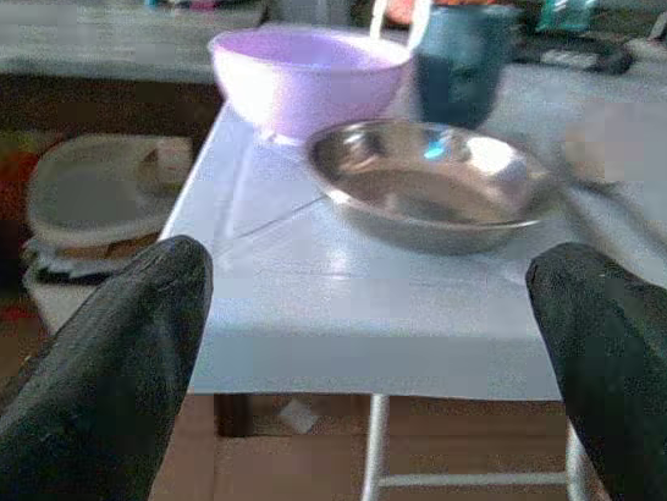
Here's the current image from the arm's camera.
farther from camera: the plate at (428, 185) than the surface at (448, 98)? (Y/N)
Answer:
N
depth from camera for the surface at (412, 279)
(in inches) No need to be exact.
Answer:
9in
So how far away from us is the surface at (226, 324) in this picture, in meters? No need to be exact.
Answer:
0.18m
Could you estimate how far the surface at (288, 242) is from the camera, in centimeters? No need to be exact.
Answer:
24cm
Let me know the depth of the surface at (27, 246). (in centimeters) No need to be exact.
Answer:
94cm
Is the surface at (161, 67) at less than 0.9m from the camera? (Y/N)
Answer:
Y
